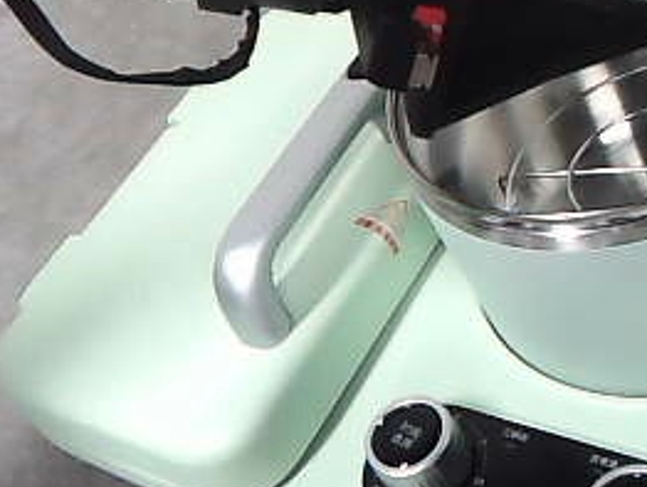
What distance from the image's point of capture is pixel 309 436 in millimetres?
419

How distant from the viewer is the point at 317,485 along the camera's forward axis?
0.409 meters

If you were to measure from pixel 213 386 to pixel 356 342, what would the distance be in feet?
0.190

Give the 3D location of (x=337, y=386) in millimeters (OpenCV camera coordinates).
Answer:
(5, 55, 427)

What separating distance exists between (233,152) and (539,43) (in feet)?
0.744

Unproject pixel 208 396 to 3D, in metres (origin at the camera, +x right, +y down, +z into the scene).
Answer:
(-0.043, 0.058, 0.422)

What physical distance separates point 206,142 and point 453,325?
17.3cm

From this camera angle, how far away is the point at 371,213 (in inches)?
17.59

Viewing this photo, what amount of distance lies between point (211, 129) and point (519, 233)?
24.9cm

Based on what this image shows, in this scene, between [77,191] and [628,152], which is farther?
[77,191]

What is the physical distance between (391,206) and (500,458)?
0.118 meters

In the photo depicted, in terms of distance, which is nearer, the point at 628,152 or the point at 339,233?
the point at 628,152

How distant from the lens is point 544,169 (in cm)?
40.1

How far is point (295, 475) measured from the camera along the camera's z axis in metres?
0.418

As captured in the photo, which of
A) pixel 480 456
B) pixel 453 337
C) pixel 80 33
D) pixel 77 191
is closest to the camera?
pixel 480 456

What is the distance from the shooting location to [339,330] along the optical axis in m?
0.428

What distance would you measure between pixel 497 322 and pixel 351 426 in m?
0.069

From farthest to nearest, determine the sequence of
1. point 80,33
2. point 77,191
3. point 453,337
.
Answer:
point 80,33 → point 77,191 → point 453,337

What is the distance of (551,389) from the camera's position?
15.51 inches

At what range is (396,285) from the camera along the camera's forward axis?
447 mm

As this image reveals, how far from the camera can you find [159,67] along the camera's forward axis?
0.793 meters

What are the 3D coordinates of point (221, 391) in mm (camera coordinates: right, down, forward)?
(-39, 56, 421)

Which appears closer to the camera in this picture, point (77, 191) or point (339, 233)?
point (339, 233)
